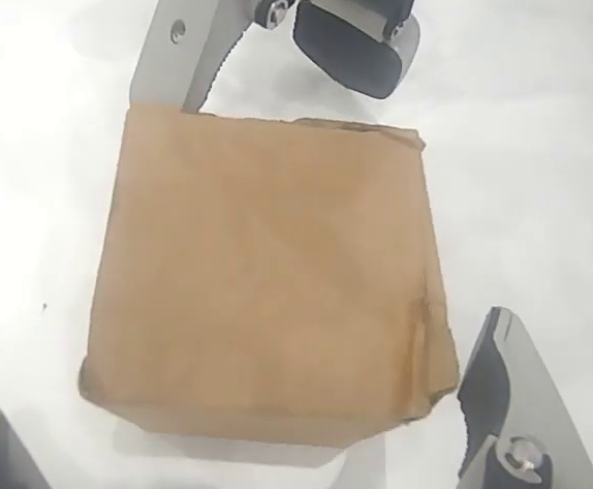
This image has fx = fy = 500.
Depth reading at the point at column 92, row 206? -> 21 cm
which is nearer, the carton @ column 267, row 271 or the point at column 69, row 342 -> The carton @ column 267, row 271
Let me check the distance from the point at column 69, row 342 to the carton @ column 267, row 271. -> 11 cm
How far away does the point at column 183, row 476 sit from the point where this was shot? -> 17 cm
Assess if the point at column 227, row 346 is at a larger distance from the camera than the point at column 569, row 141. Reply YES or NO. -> NO
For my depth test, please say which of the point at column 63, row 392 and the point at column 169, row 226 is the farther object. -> The point at column 63, row 392
